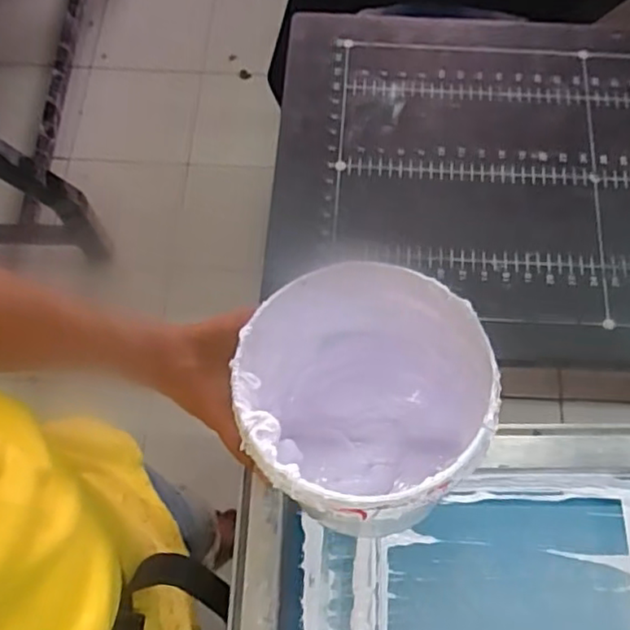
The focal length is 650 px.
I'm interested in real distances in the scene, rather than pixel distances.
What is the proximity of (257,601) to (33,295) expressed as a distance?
25.8 centimetres

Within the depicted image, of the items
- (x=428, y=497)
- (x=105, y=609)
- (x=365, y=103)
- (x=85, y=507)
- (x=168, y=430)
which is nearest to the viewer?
(x=428, y=497)

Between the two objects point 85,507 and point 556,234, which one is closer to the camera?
point 85,507

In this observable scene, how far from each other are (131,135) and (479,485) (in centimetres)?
142.2

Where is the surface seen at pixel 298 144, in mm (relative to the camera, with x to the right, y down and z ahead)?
(-14, -166, 678)

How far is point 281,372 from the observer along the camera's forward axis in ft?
1.214

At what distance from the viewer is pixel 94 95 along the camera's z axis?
5.714ft

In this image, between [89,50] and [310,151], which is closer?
[310,151]

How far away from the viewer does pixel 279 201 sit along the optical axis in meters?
0.654

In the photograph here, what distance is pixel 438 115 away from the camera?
2.207ft

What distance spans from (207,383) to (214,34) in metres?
1.627

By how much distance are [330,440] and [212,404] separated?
8.0 cm

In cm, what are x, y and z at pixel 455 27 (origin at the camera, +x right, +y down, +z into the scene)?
(15.2, -29.9, 71.8)

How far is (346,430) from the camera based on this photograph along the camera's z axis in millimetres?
406

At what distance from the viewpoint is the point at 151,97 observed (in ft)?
5.682

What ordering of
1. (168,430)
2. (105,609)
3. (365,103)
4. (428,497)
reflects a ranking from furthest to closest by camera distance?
(168,430) > (365,103) > (105,609) > (428,497)

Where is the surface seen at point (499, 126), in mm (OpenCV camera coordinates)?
(185, -183, 657)

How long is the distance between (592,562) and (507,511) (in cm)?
7.2

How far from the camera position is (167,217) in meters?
1.666

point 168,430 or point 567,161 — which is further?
point 168,430

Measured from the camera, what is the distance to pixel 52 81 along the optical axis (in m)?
1.638

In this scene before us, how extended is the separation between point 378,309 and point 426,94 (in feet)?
1.283

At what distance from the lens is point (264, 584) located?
0.460 m
